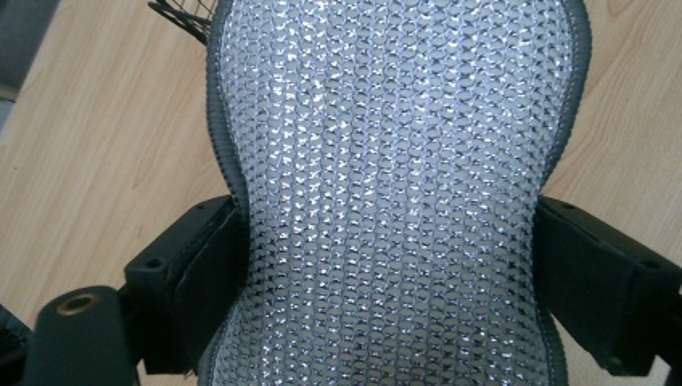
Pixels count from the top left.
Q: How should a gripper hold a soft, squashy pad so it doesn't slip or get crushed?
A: Gently but firmly, by its sides
Q: camera to the spot at [394, 193] distance pls
A: 3.0 inches
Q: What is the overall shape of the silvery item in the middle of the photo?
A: Oblong with a narrower waist
Q: Quick one: depth of point [433, 163]?
A: 3.0 inches
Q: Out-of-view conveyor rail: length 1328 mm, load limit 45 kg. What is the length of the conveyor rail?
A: 1328 mm
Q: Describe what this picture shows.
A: A shiny silver textured pad with dark grey edging is held between two black gripper fingers above a light wood-grain surface, with a bit of black wire mesh near the top left.
Q: Quick one: depth of point [311, 317]?
A: 3.1 inches
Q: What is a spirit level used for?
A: It is used to check whether a surface is perfectly horizontal or vertical.
